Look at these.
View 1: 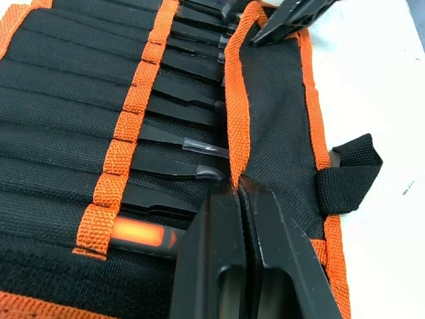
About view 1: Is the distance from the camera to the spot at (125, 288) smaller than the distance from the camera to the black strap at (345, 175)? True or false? True
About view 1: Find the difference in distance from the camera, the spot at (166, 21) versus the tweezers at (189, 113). 3.3 centimeters
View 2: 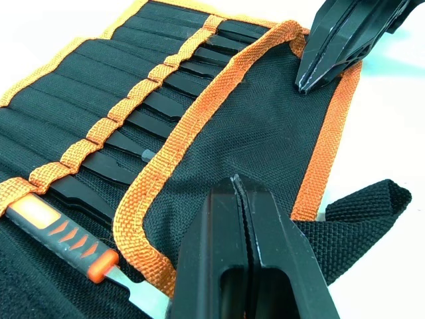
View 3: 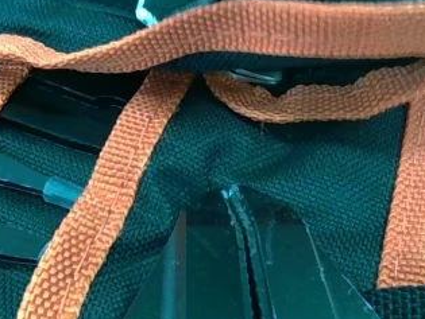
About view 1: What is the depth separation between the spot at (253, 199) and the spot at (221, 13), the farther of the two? 9.8 centimeters
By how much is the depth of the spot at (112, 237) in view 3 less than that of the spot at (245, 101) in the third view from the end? 2.6 centimeters
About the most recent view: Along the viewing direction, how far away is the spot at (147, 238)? 9.5 centimeters
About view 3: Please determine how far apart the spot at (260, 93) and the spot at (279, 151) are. 1.4 centimeters
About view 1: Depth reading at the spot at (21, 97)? 10.4 centimeters
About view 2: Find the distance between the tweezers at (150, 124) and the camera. 12.8 centimeters
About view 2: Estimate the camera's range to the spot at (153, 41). 17.5 centimeters
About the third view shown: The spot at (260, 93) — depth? 11.3 centimeters
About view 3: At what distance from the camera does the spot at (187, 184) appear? 10.2 centimeters
